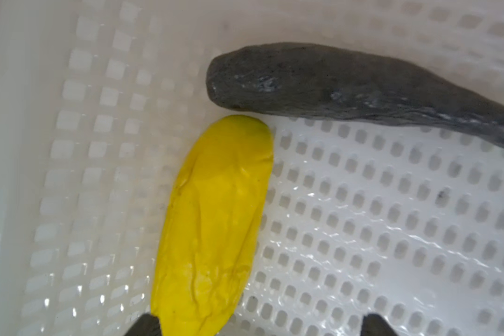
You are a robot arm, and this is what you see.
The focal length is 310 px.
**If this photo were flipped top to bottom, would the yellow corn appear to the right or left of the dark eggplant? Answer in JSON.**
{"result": "left"}

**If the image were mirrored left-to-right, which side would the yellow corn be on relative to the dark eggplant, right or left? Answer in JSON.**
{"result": "right"}

